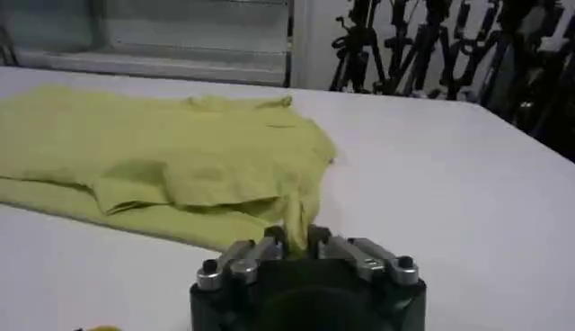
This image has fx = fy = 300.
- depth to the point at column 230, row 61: 119.1 centimeters
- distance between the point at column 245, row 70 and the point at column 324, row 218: 89.4 centimeters
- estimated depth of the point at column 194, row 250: 22.0 centimeters
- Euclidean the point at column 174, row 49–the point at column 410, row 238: 138.3 centimeters
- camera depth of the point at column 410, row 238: 23.8 centimeters
